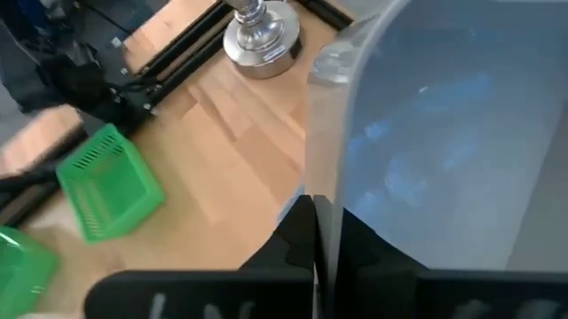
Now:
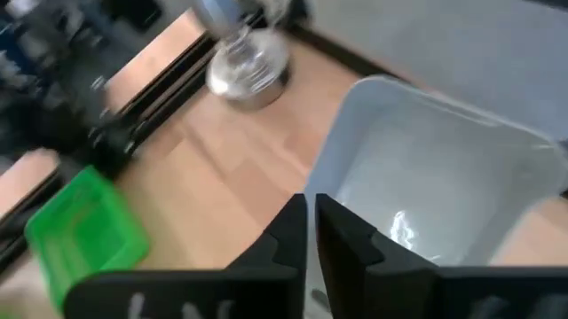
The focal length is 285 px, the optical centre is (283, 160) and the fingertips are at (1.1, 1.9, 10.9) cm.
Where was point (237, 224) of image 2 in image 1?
[245, 184]
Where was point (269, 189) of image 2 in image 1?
[274, 154]
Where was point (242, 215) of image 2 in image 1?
[250, 177]
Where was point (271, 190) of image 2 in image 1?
[276, 156]
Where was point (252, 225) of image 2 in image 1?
[259, 186]
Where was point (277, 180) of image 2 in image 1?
[282, 146]
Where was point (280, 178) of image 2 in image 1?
[285, 145]
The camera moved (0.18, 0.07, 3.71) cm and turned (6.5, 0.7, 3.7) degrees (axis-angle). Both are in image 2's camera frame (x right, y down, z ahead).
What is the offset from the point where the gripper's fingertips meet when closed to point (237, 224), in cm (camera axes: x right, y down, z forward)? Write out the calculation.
Match in image 1: (245, 184)
Lens distortion: small
Corrected for the turn = (245, 184) rotated by (-6.5, -0.7, -3.7) degrees = (243, 220)
Shift in x = 243 - 237 = 6 px, too small to triangulate
Depth: about 36.1 cm
Right of the camera = (x - centre x) * depth / focal length = (237 - 283) * 36.1 / 285 = -5.8 cm
Down from the camera = (y - centre y) * depth / focal length = (224 - 160) * 36.1 / 285 = 8.1 cm
From the fingertips = (right, down, depth) - fingertips = (-5.8, 8.1, 36.1) - (1.1, 1.9, 10.9) = (-6.9, 6.2, 25.2) cm
Would the fingertips close on that exact spot? no
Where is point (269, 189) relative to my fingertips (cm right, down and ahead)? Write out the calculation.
Match in image 1: (274, 154)
Lens distortion: small
Corrected for the turn = (274, 154) rotated by (-6.5, -0.7, -3.7) degrees = (271, 187)
Shift in x = 271 - 269 = 2 px, too small to triangulate
Depth: about 37.0 cm
Right of the camera = (x - centre x) * depth / focal length = (269 - 283) * 37.0 / 285 = -1.8 cm
Down from the camera = (y - centre y) * depth / focal length = (189 - 160) * 37.0 / 285 = 3.8 cm
From the fingertips = (right, down, depth) - fingertips = (-1.8, 3.8, 37.0) - (1.1, 1.9, 10.9) = (-2.9, 1.9, 26.1) cm
Would the fingertips close on that exact spot? no
